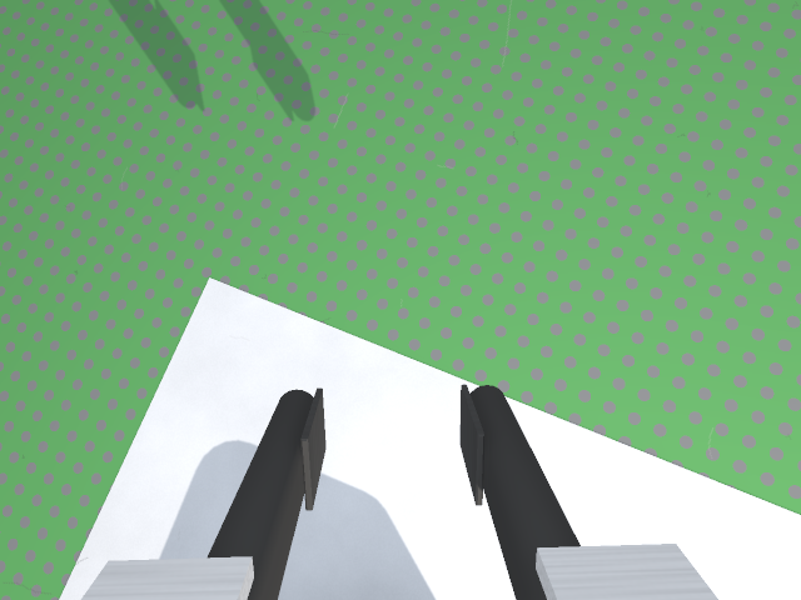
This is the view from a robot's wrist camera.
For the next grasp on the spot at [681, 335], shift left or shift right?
right
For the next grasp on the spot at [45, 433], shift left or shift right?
left
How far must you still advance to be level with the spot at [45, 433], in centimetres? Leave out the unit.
10.2
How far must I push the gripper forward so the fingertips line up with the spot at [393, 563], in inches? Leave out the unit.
2.2
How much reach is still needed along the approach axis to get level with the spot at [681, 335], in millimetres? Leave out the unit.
82
